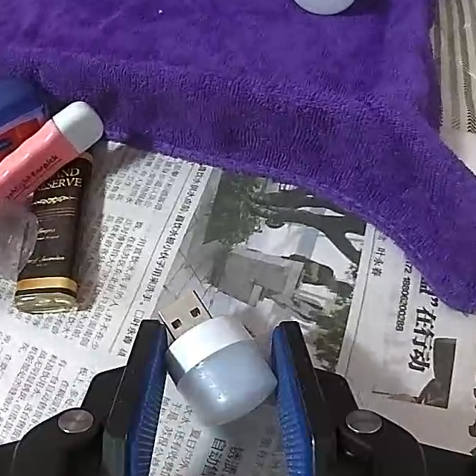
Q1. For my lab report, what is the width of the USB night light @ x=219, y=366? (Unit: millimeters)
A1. 22 mm, roughly.

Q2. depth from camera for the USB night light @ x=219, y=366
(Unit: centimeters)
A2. It's roughly 10.4 cm from the lens.

